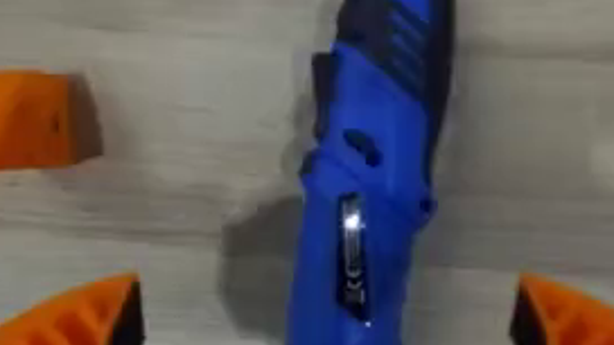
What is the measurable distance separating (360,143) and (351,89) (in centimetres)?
2.2

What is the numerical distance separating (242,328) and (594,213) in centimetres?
16.4

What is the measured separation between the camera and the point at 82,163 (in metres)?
0.37

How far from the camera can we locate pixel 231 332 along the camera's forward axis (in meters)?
0.37

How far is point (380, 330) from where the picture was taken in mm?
328

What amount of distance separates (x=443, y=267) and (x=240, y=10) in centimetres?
14.4

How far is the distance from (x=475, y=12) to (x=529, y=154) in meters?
0.07

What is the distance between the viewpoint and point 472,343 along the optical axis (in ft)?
1.20

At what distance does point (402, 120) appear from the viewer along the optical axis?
320 mm

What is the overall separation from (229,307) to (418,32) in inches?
5.78

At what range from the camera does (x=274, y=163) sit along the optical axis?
36.7 centimetres

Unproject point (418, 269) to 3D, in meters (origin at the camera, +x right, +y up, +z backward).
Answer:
(0.049, -0.043, -0.363)

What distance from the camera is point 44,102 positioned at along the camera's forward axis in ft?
1.09

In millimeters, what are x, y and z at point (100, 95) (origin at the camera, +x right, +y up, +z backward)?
(-91, 34, -369)

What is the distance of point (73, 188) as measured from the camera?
370 mm

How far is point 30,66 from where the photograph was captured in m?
0.37

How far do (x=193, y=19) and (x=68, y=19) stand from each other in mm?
55

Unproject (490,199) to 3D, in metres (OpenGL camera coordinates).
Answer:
(0.080, -0.012, -0.361)
